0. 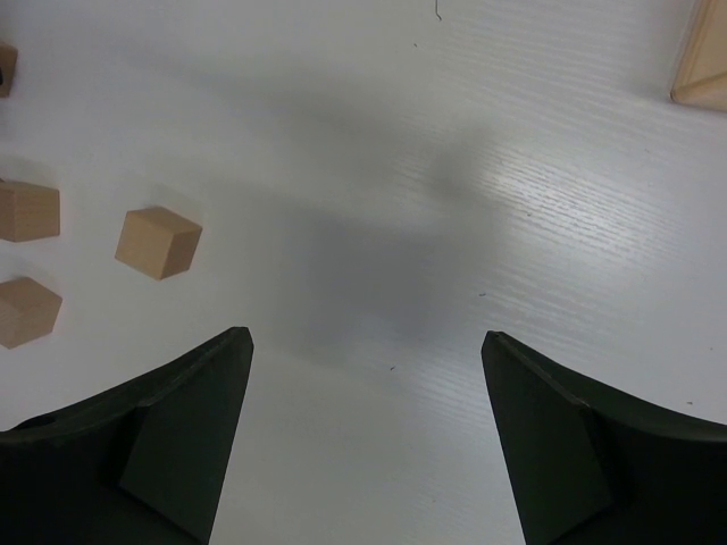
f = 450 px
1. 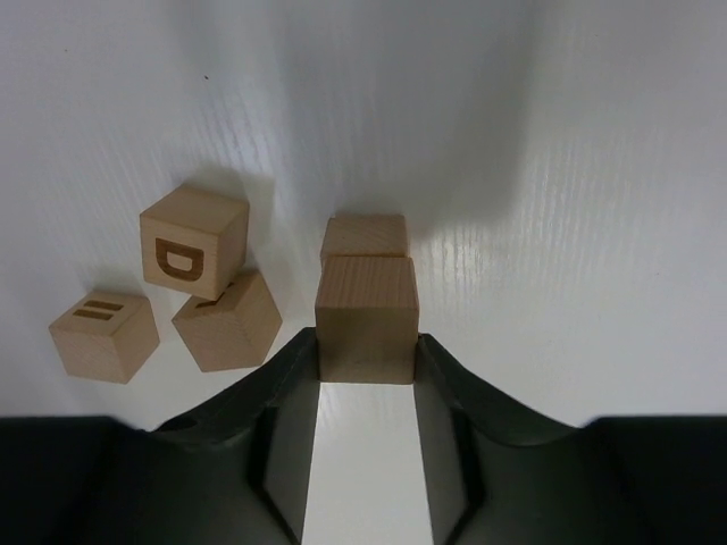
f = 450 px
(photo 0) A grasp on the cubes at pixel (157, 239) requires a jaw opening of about 0.039 m.
